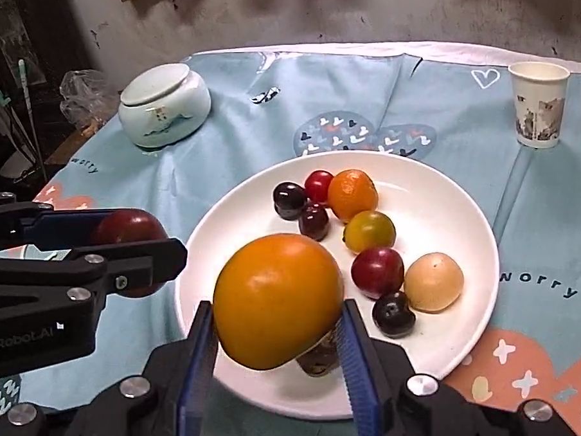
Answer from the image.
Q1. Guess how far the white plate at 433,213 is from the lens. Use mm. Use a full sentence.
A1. The camera sees the white plate at 433,213 at a depth of 326 mm.

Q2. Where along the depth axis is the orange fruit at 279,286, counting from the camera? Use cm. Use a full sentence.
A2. The estimated depth of the orange fruit at 279,286 from the camera is 10.4 cm.

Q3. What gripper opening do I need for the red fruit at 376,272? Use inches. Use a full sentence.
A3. From the image, the width of the red fruit at 376,272 is estimated at 1.5 in.

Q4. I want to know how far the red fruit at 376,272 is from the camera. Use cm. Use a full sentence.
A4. The red fruit at 376,272 sits 27.1 cm from the camera.

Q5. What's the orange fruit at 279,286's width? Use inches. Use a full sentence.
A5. A grasp on the orange fruit at 279,286 requires a jaw opening of about 1.5 in.

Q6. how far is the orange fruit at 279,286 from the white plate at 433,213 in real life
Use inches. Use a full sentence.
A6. A straight line from the white plate at 433,213 to the orange fruit at 279,286 would be 10.3 in long.

